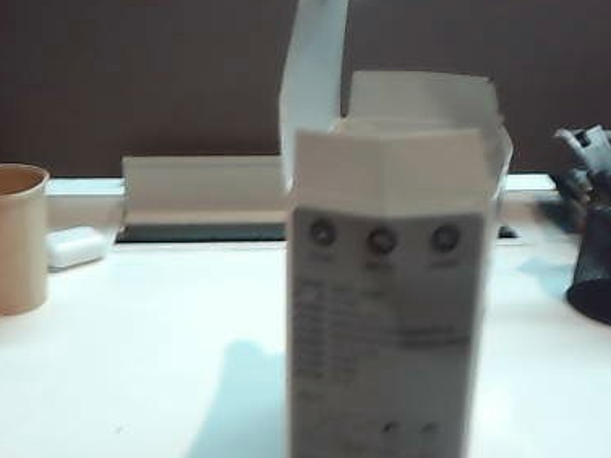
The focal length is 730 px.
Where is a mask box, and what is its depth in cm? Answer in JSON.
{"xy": [391, 324], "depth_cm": 28.5}
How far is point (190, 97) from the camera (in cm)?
73.1
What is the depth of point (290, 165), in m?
0.271
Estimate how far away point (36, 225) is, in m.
0.523
